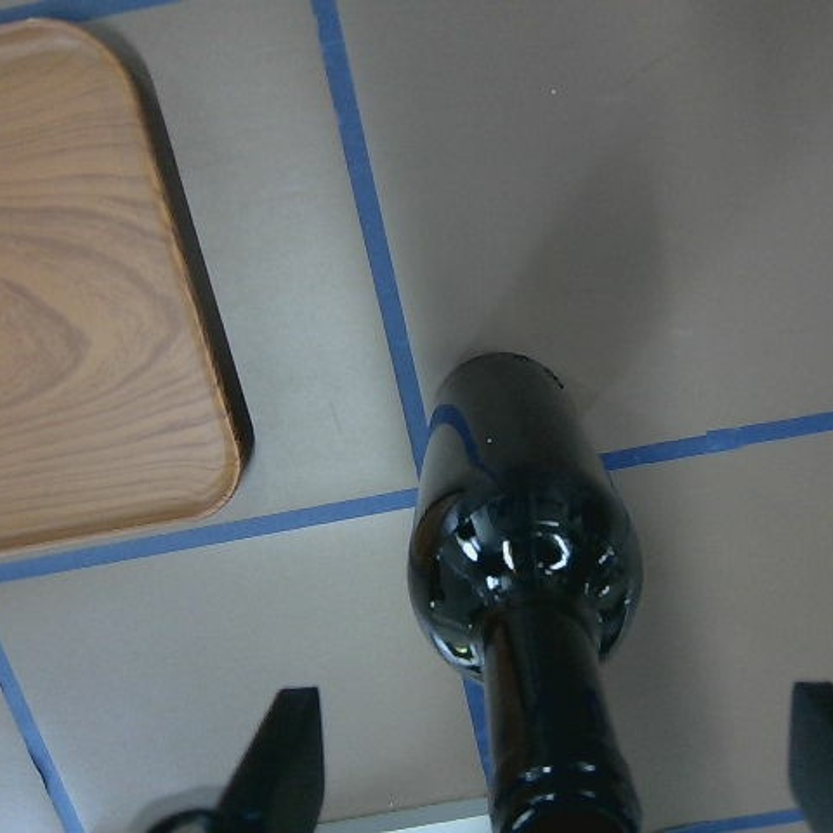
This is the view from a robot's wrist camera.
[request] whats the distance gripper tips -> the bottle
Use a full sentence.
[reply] The distance separating the bottle from the fingertips is 59mm.
